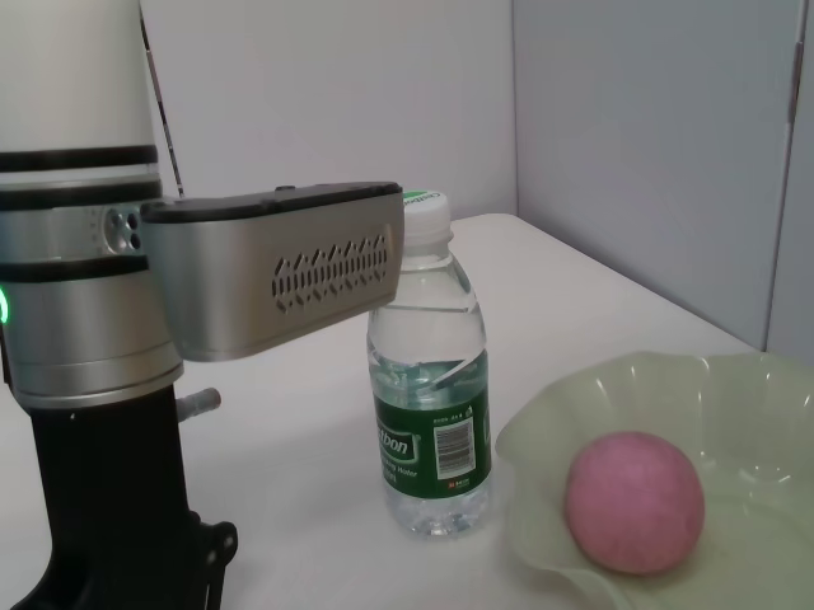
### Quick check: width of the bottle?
0.060 m wide.

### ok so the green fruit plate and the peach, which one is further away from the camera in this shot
I'd go with the green fruit plate.

